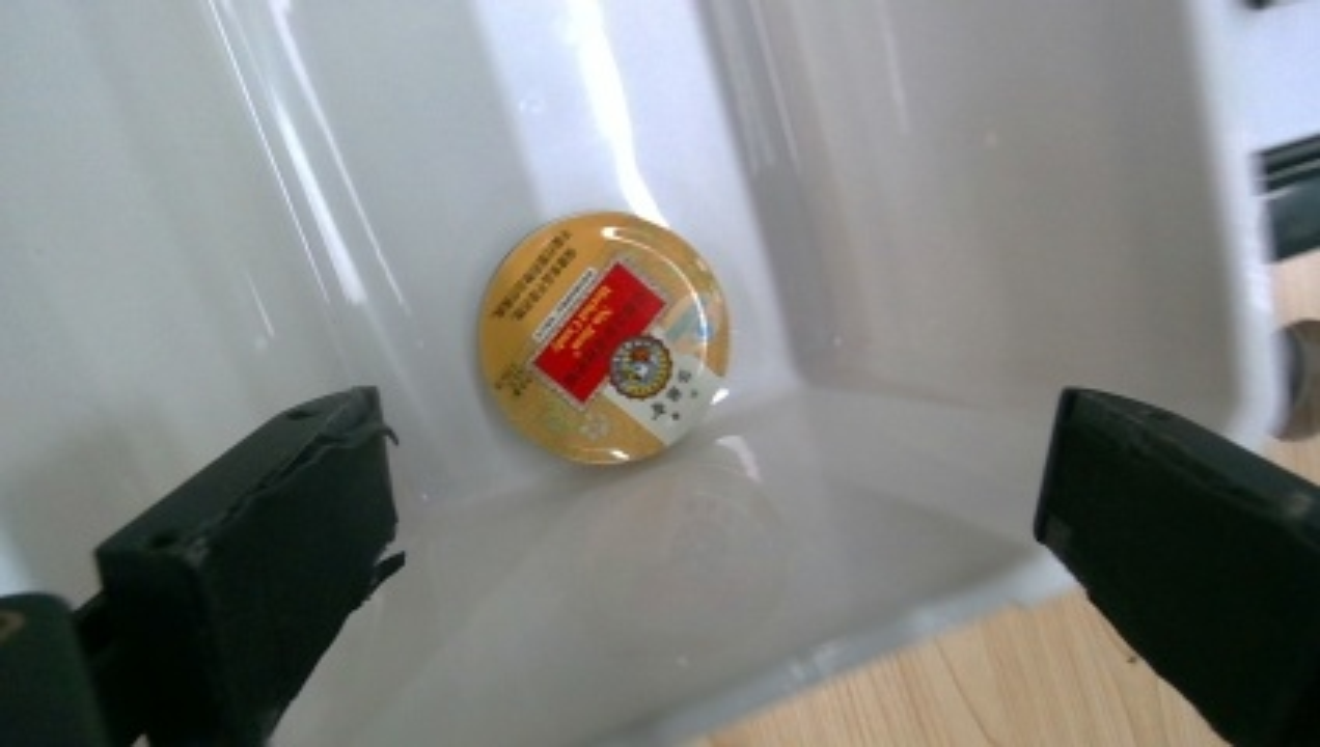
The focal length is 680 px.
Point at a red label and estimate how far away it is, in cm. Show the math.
Pixel: (621, 306)
Edges: (557, 384), (640, 283)
Apparent size = sqrt((640 - 557)^2 + (384 - 283)^2) = 131 px
Real size: about 3.8 cm
Distance = focal length * real size / apparent size = 680 * 3.8 / 131 = 19.7 cm
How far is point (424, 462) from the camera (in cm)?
20.6
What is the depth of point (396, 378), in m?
0.203
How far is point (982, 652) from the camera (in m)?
0.256
